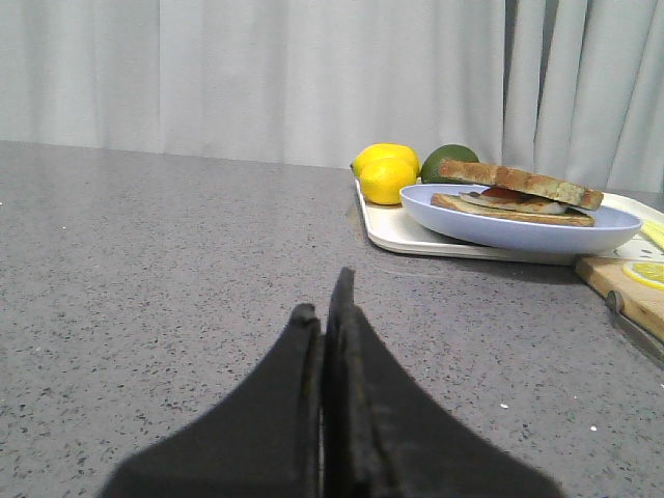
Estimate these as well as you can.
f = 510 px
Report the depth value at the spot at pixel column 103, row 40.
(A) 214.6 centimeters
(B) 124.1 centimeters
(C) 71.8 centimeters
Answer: (C) 71.8 centimeters
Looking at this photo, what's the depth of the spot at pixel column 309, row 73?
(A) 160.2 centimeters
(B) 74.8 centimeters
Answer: (B) 74.8 centimeters
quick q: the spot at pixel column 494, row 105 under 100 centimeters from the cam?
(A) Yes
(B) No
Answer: (A) Yes
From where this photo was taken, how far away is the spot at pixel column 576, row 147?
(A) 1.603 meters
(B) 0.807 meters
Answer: (B) 0.807 meters
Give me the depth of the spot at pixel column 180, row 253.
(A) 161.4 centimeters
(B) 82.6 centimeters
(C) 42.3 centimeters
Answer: (C) 42.3 centimeters
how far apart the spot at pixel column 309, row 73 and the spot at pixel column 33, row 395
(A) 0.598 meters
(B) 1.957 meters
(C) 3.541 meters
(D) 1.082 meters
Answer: (A) 0.598 meters
